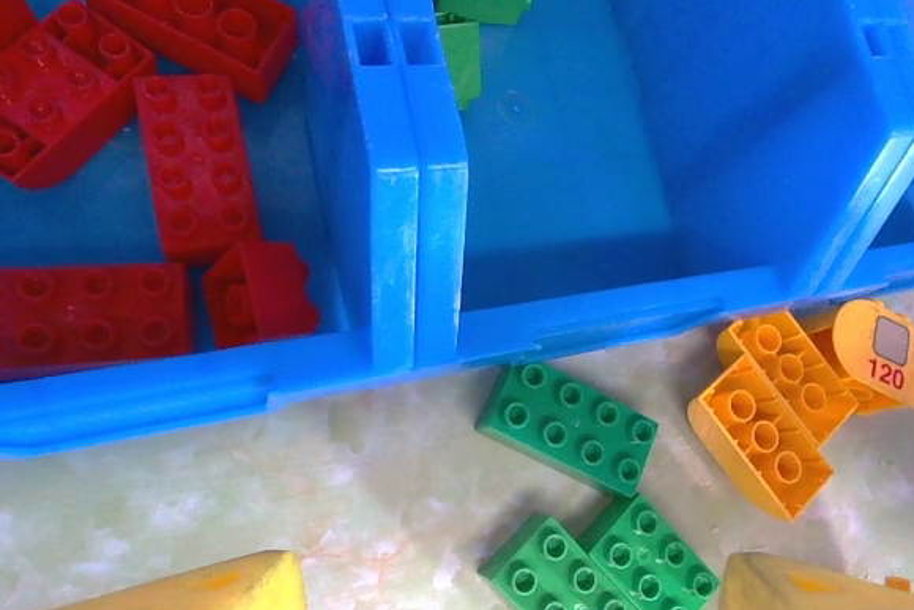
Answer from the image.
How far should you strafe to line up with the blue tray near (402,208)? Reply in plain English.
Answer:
The side offset from the fingertips to the blue tray near (402,208) works out to 2.6 centimeters to the left.
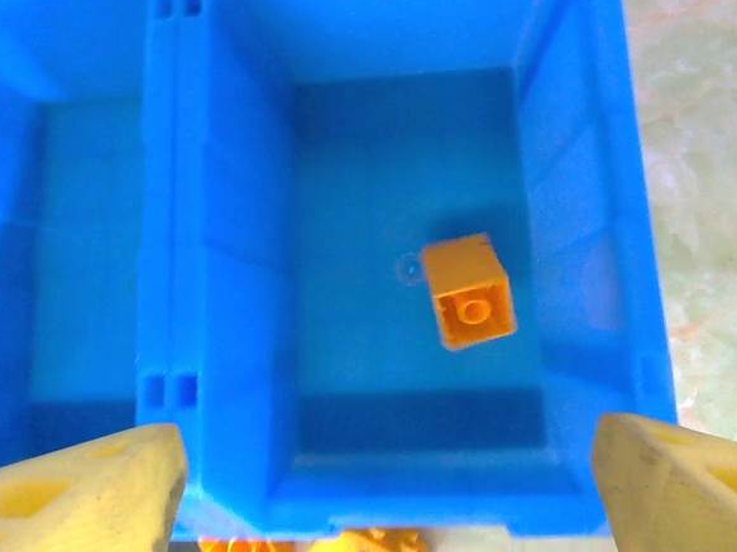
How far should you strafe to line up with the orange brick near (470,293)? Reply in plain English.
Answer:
The side offset from the fingertips to the orange brick near (470,293) works out to 3.9 centimeters to the right.
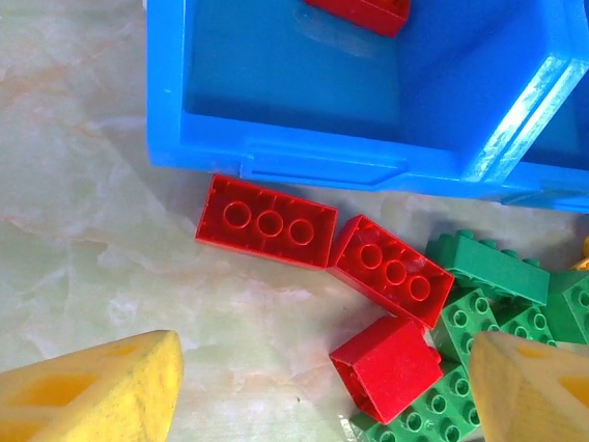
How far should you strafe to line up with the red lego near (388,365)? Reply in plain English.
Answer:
The side offset from the fingertips to the red lego near (388,365) works out to 2.9 centimeters to the right.
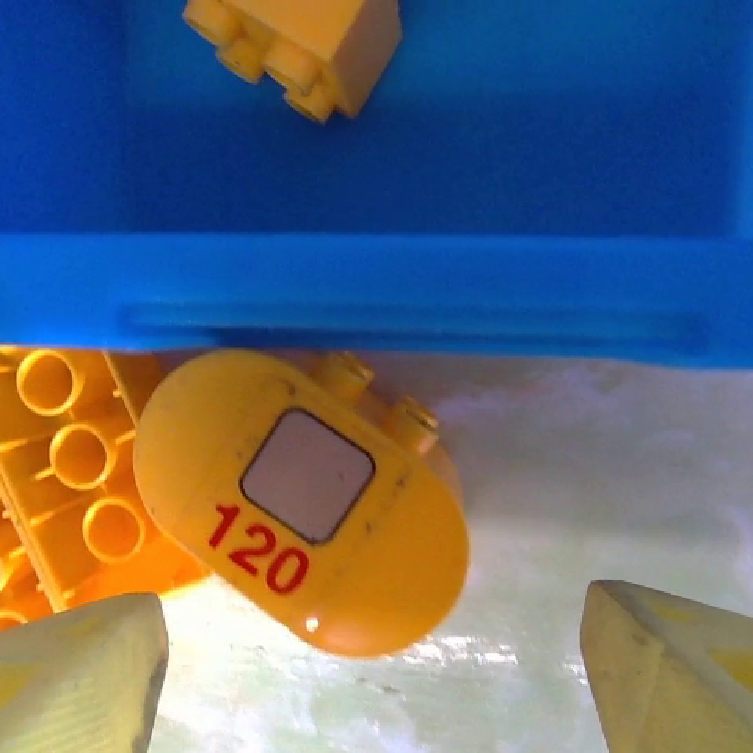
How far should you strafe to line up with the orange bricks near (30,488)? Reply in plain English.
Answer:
The side offset from the fingertips to the orange bricks near (30,488) works out to 6.9 centimeters to the left.
